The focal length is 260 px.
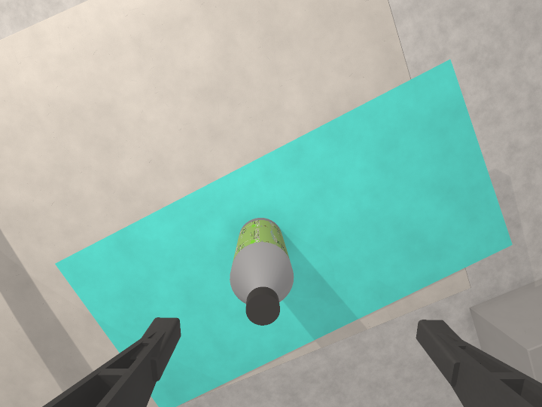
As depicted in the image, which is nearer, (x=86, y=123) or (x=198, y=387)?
(x=86, y=123)

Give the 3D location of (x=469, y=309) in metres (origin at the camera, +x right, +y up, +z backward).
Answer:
(0.928, -0.495, -1.238)

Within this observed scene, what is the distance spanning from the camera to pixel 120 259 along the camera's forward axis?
1.368 feet

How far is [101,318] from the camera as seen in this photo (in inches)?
17.07

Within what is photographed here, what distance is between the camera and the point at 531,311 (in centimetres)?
109.3

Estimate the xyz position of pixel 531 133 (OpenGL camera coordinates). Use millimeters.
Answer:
(1080, 289, -1098)

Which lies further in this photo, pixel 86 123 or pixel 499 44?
pixel 499 44

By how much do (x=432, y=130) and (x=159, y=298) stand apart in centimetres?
50.4

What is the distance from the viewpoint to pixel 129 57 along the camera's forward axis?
36.7 cm

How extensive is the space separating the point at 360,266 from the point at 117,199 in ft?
1.309

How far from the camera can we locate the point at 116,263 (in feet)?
1.370

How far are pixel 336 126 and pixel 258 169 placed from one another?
0.436 ft

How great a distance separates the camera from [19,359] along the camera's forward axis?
0.442 meters

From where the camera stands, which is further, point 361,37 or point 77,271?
point 77,271

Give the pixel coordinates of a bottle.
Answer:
(261, 270)

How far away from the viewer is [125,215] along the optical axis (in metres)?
0.407

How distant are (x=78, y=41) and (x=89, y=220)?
250 millimetres

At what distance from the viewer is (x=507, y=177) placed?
112.8 cm
